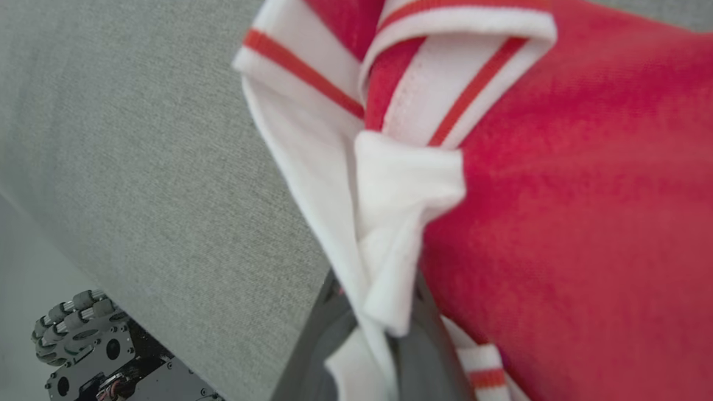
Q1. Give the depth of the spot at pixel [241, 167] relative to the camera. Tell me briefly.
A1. I'd estimate 16 centimetres.

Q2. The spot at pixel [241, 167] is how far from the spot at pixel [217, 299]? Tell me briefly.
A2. They're about 6 centimetres apart.

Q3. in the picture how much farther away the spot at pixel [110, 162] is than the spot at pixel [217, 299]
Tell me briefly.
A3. 4 centimetres more distance.

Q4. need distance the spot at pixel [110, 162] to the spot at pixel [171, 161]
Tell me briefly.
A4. I'd say 5 centimetres.

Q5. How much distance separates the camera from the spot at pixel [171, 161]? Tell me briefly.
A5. The camera is 17 centimetres from the spot at pixel [171, 161].

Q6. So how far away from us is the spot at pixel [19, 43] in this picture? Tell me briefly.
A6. Somewhere near 25 centimetres.

